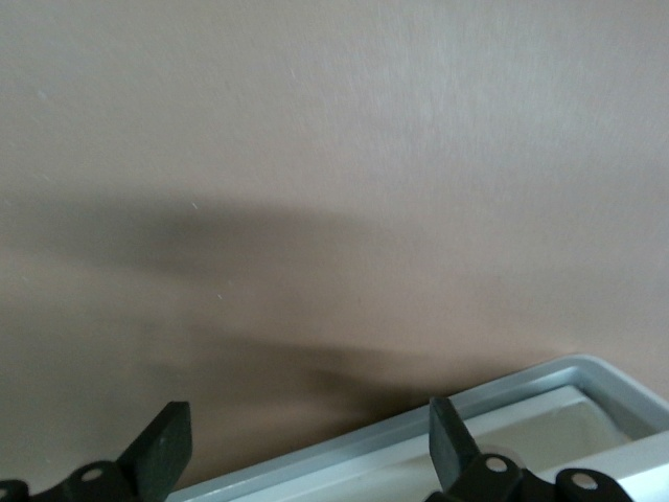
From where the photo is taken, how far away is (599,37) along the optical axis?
6.85 inches

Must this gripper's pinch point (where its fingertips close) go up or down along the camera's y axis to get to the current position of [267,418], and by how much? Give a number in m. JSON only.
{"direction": "down", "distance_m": 0.025}

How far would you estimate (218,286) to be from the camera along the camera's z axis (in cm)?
19.8

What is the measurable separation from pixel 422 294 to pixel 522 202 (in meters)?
0.064

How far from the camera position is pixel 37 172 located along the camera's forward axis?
183mm

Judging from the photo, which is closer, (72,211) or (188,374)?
(72,211)

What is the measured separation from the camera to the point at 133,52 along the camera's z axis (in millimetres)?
172

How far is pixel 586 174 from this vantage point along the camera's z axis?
0.188 metres

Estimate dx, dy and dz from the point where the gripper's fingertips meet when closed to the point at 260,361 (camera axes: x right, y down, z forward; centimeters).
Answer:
(-2.9, -0.8, 4.3)

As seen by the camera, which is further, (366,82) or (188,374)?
(188,374)

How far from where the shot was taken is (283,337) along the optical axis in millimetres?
205

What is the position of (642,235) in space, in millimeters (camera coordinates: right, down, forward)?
(149, -10, 196)

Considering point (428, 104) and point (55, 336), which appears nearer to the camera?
point (428, 104)

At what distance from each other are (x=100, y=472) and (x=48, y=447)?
15.6cm

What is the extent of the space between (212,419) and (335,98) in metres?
0.174

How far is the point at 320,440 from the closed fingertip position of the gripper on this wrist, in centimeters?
6.6

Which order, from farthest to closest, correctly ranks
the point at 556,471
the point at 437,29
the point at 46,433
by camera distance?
the point at 46,433, the point at 437,29, the point at 556,471

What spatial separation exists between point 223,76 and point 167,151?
0.041m

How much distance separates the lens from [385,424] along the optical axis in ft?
0.681

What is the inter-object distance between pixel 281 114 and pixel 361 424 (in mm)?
162

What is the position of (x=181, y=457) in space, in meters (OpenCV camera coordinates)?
(-0.055, 0.071, 0.142)

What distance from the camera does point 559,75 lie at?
0.177 meters

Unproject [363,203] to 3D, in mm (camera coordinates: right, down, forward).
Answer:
(12, -24, 190)

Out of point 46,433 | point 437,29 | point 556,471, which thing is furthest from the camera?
point 46,433

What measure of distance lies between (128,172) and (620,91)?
22.5 centimetres

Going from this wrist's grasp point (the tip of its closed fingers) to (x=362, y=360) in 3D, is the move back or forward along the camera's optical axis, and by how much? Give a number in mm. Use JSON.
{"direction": "forward", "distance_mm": 44}

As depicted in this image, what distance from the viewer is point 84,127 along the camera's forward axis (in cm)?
17.9
